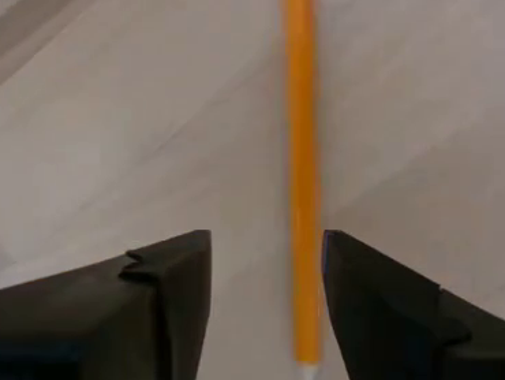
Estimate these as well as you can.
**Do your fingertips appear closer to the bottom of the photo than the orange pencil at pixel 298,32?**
yes

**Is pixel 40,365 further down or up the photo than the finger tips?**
down

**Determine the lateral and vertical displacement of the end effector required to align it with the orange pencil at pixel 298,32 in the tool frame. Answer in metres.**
0.012 metres to the right, 0.051 metres up

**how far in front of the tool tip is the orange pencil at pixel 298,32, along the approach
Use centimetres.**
about 2.4 centimetres

